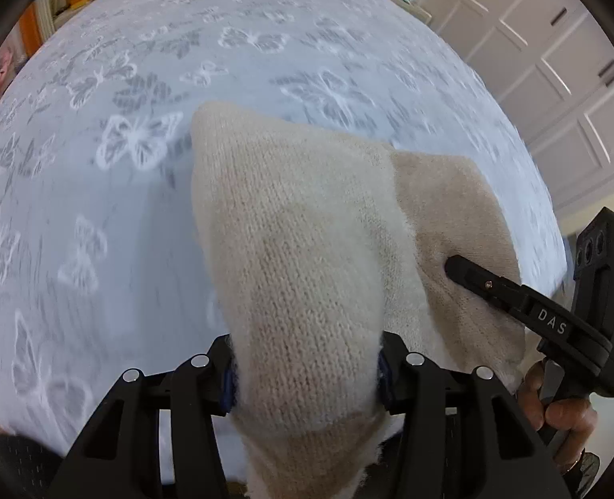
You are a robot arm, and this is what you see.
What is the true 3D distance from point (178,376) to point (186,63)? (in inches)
Straight line: 16.4 inches.
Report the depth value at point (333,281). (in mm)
The depth is 86 millimeters.
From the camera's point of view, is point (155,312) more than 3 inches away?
Yes.
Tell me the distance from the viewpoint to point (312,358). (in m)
Depth: 0.073 meters.
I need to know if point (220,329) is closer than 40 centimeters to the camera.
Yes.
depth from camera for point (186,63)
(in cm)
Roughly 26.9 centimeters.
